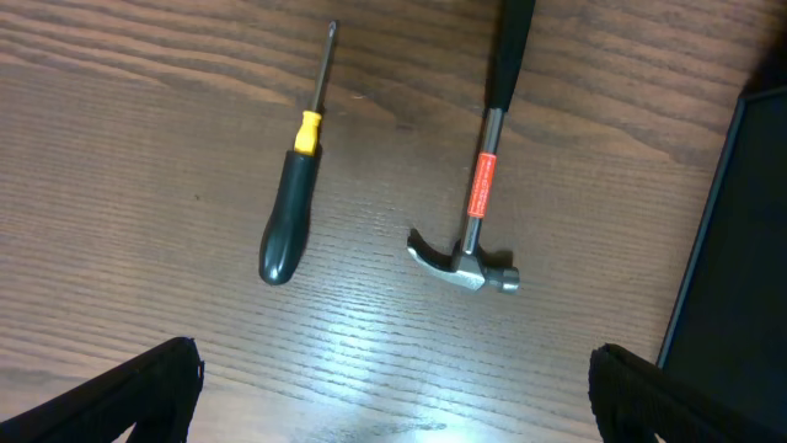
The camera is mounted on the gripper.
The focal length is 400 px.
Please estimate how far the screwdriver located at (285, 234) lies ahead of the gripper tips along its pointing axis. approximately 13 centimeters
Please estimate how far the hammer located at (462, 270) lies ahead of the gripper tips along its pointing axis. approximately 12 centimeters
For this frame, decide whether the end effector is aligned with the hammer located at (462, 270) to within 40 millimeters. no
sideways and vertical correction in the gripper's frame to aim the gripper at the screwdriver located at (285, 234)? 6 centimeters to the left, 3 centimeters down
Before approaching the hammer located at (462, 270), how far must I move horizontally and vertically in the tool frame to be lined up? 4 centimeters to the right, 5 centimeters down
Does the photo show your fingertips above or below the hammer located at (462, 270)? below
